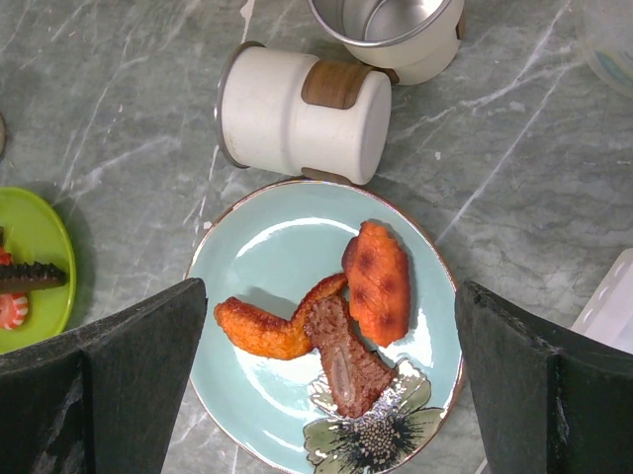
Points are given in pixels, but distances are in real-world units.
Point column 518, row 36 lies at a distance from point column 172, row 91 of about 25.4 cm.
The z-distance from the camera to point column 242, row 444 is 30.1 cm.
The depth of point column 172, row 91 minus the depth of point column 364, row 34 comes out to 6.0 cm.
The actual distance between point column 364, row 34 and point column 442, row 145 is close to 9.3 cm.
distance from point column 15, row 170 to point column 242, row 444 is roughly 32.8 cm
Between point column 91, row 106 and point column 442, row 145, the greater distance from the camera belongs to point column 91, row 106.
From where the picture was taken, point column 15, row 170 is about 41.4 cm away.
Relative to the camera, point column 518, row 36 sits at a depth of 24.8 cm.
